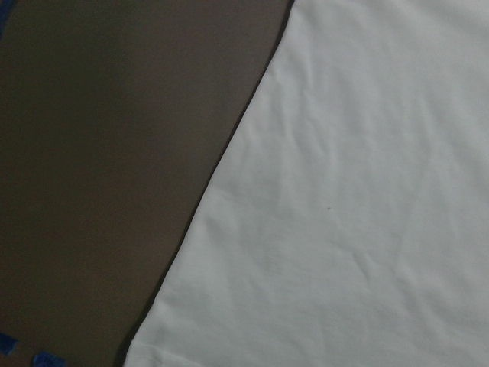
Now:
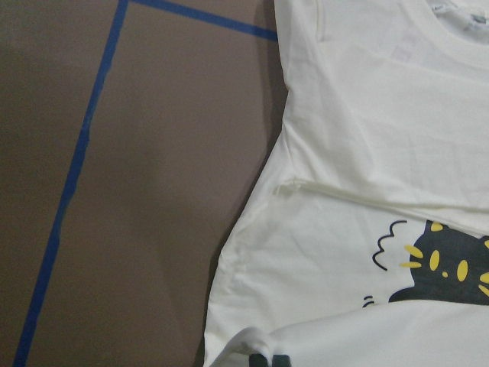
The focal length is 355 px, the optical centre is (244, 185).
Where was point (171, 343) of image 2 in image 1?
[133, 225]
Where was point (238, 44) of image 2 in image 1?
out of view
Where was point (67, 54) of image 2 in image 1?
out of view
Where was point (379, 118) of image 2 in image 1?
out of view
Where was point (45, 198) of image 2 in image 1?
out of view
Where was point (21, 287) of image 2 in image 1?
out of view
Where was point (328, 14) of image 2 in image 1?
out of view
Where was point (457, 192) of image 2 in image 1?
out of view
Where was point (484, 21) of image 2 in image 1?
out of view
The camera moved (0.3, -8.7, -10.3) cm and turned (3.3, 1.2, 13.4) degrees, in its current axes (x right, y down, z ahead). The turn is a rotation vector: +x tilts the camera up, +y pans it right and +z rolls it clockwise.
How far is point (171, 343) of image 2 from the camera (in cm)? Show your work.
Same point in image 1: (133, 225)
Lens distortion: small
Corrected for the turn = (133, 225) rotated by (-3.3, -1.2, -13.4) degrees = (139, 272)
Parallax in y = 272 - 343 = -71 px
Pixels from centre = 272 - 185 = 87 px
Depth = (focal length × move down - pixels from centre × move ahead) / parallax = (355 × (-8.7) - 87 × (-10.3)) / (-71) = (-3088.5 - (-896.1)) / (-71) = -2192.4 / (-71) = 30.9 cm
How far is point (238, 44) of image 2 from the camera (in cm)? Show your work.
Same point in image 1: out of view, so can't triangulate
Depth ≈ 35.2 cm
